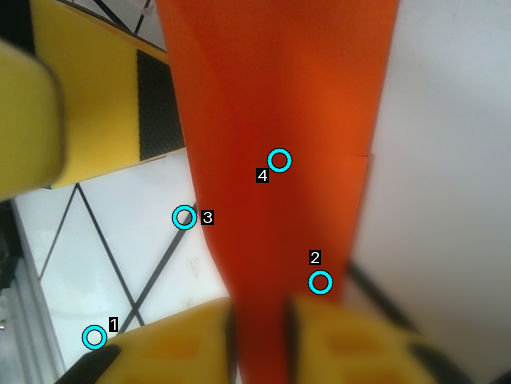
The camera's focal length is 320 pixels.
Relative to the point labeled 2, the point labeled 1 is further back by 9.1 centimetres.
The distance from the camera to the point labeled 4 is 10.0 centimetres.
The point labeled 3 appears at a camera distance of 13.6 centimetres.
